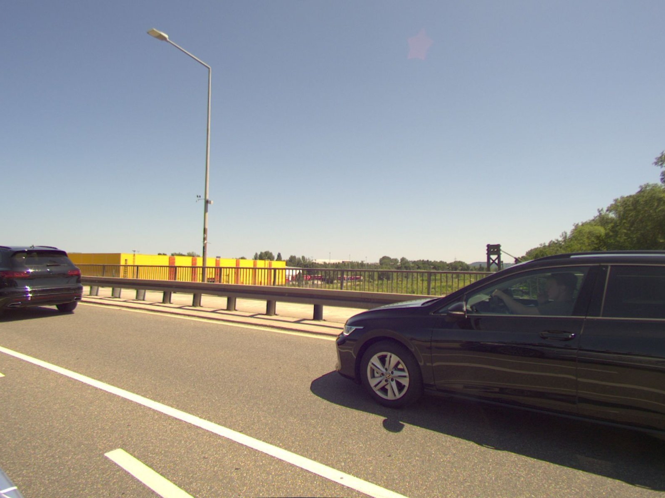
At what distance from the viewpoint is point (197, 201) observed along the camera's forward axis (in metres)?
15.3

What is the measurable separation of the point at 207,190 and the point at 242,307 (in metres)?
6.01

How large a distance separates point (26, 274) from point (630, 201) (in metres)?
87.6

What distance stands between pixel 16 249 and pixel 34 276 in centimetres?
98

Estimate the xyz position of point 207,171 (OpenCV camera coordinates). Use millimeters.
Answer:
(-4704, -2849, 15254)

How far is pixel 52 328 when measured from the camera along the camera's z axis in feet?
26.6

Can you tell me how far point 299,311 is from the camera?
397 inches

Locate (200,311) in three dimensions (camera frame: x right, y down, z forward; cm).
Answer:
(-332, 151, 1014)

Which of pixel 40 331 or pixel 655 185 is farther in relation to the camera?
pixel 655 185

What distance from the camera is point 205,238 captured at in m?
15.2

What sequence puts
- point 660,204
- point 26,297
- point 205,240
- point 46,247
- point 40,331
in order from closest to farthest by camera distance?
1. point 40,331
2. point 26,297
3. point 46,247
4. point 205,240
5. point 660,204

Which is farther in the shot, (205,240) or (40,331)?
(205,240)

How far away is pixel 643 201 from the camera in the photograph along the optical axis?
239 ft

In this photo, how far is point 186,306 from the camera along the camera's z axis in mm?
11090

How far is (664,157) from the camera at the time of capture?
7647 centimetres

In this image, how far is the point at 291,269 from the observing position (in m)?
12.4

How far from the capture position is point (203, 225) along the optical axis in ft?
49.6

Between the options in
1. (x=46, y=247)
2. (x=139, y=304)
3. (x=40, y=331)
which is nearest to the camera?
(x=40, y=331)

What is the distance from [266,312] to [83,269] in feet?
14.4

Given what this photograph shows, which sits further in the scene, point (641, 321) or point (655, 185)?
point (655, 185)

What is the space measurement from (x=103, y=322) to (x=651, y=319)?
942 centimetres

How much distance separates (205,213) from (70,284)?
6.37 meters

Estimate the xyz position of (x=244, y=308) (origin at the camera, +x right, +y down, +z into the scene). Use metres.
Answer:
(-2.33, 1.52, 10.79)
